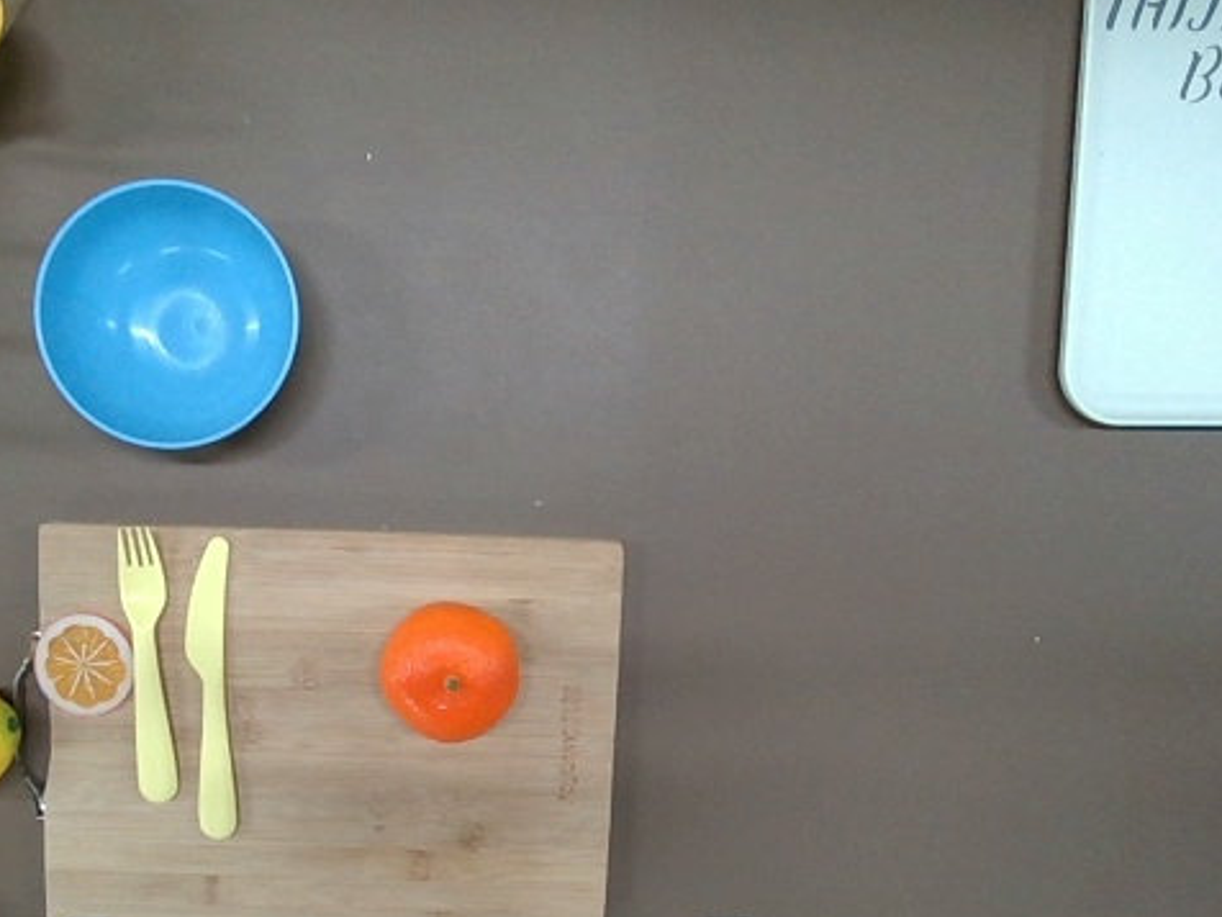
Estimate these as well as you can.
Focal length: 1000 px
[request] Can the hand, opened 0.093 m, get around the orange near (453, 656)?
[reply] Yes
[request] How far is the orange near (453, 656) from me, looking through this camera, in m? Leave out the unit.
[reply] 0.512
